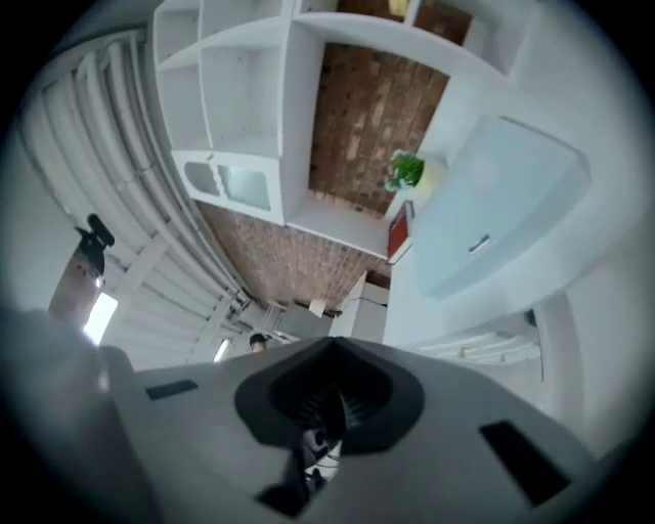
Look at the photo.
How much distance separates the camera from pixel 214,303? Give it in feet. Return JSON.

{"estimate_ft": 8.5}

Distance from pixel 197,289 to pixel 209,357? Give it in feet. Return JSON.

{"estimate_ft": 5.4}

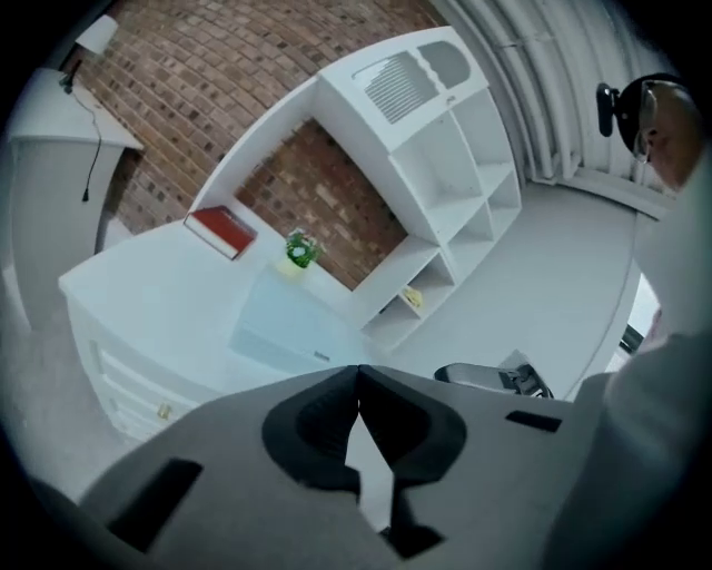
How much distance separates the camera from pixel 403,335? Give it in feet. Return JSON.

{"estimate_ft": 2.8}

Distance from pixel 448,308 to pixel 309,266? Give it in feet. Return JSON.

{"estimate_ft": 3.2}

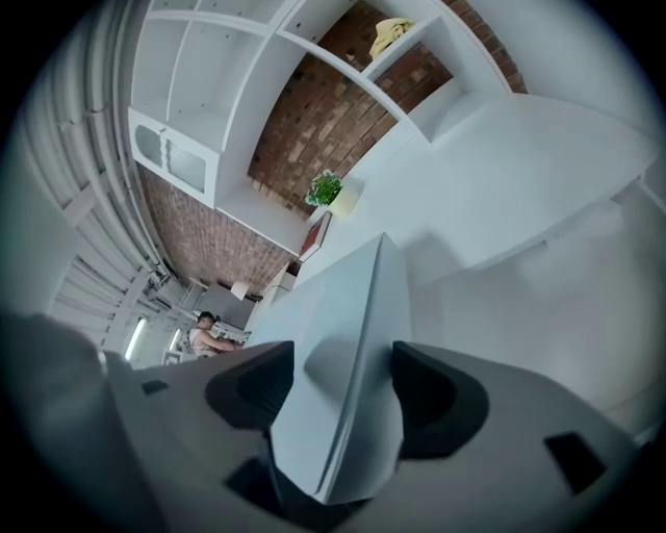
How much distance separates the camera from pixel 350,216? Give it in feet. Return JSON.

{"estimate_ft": 1.9}

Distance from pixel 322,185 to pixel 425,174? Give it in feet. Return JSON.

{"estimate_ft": 1.2}

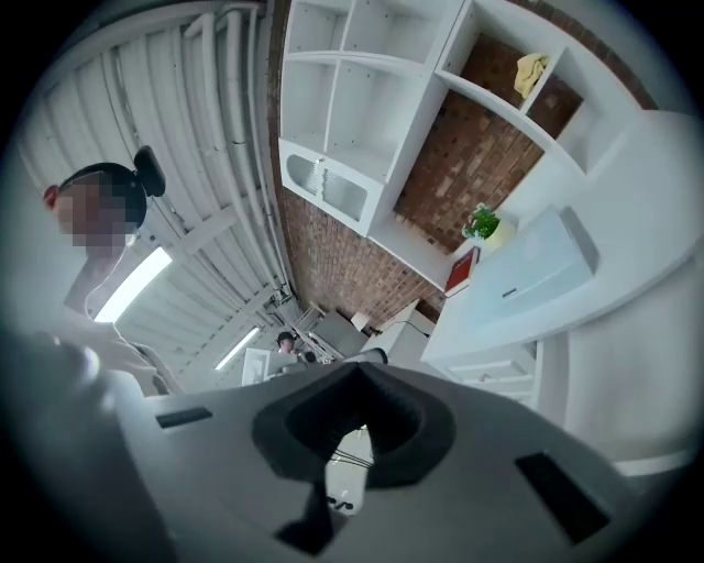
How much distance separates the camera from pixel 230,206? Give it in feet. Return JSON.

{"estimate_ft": 5.2}

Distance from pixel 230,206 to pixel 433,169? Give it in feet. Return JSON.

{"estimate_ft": 6.9}

